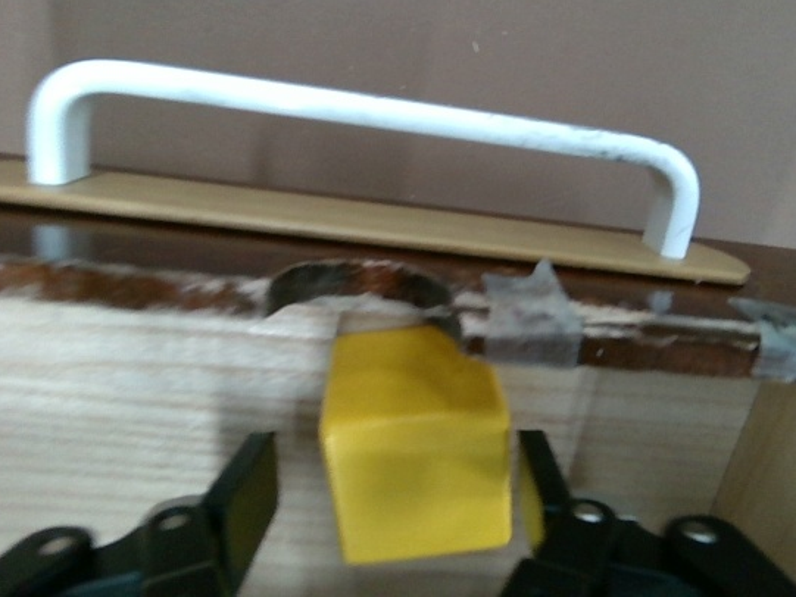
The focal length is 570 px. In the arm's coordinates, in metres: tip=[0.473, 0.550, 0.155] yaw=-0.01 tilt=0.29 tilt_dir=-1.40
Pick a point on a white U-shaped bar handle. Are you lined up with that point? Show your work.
White U-shaped bar handle: at (59, 108)
Spot straight below the gripper: (397, 453)
Offset right in the image ≈ -0.071 m
Offset up in the image ≈ 0.099 m
Image right, in the arm's axes = (cos(yaw), sin(yaw)) = (cos(-0.01), sin(-0.01)) = (1.000, -0.010)
Image up, in the arm's axes = (-sin(yaw), cos(yaw)) = (0.010, 1.000)
Move = offset right * image right + offset up * image up = -0.071 * (1.000, -0.010) + 0.099 * (0.010, 1.000) = (-0.070, 0.100) m
Target = tip + move = (0.473, 0.550) + (-0.070, 0.100) = (0.403, 0.650) m
Length of the move = sqrt((-0.070)^2 + 0.100^2) = 0.122 m
Lined up (within 0.02 m)? 0.122 >= 0.02, so no
